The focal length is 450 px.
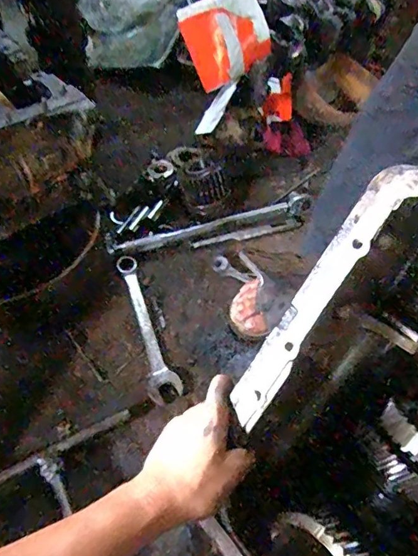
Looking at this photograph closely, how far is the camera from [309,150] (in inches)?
46.68

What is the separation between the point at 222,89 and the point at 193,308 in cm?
49.3

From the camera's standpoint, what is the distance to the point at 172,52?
130.8cm

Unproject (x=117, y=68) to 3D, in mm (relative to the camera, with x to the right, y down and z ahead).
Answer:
(-279, -638, 1343)

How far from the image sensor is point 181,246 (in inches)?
36.68

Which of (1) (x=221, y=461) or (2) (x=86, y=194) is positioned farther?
(2) (x=86, y=194)

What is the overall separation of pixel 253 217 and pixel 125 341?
39.3 centimetres

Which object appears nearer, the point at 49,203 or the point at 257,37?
the point at 49,203

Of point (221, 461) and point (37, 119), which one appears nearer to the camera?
point (221, 461)

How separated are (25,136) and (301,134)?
0.80 m

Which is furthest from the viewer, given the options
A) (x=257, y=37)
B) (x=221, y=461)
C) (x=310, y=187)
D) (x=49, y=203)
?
(x=310, y=187)

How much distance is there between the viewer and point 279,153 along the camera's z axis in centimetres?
114.8

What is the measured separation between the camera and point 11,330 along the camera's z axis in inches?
31.30

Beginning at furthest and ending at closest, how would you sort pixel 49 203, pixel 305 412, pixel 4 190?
pixel 49 203
pixel 4 190
pixel 305 412

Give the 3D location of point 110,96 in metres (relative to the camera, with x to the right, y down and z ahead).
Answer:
(-0.299, -0.554, 1.351)

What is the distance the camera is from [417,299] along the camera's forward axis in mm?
560

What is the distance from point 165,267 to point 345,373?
46.4cm

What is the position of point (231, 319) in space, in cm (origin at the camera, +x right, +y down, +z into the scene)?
(4.1, 7.3, 80.9)

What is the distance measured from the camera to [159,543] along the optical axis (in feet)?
1.95

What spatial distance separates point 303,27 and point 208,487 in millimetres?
1084

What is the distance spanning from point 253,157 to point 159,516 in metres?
0.90

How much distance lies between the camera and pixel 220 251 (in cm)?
92.5

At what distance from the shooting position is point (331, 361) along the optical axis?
0.52 meters
